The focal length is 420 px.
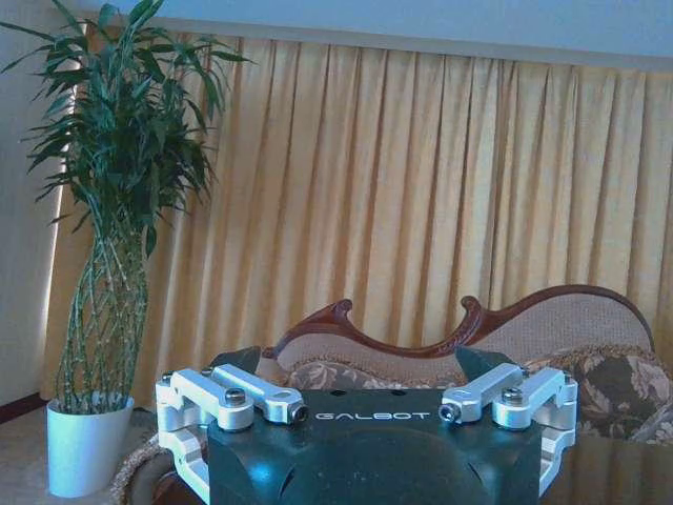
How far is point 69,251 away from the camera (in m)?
2.47

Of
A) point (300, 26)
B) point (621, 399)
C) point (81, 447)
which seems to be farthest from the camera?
point (300, 26)

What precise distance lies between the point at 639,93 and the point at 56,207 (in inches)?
137.97

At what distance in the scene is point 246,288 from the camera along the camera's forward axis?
8.107 ft

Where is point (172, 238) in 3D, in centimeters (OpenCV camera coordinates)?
(-98.2, -11.2, 246.2)

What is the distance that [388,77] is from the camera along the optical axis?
2454 millimetres

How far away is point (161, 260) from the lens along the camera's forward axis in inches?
96.77

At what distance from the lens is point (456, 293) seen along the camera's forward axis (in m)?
2.35

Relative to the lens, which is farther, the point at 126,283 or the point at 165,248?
the point at 165,248

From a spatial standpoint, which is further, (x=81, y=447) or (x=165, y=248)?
(x=165, y=248)

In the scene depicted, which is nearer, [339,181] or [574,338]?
[574,338]

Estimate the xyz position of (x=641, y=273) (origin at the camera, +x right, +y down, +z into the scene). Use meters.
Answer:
(1.737, 0.091, 2.354)

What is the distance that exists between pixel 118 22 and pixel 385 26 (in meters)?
1.52

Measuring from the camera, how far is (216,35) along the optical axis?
98.70 inches

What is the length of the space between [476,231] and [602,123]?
99.0 centimetres

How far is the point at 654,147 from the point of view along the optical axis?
238.3cm

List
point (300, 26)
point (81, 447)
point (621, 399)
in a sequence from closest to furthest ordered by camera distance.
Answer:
1. point (621, 399)
2. point (81, 447)
3. point (300, 26)

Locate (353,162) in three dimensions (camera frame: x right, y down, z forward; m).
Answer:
(0.092, -0.558, 2.449)

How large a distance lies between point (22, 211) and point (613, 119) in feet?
11.11

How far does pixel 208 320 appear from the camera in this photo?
2.43 meters

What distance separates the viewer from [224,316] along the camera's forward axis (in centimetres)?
245.7

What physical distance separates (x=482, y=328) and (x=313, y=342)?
29.83 inches

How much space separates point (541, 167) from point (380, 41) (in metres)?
1.19
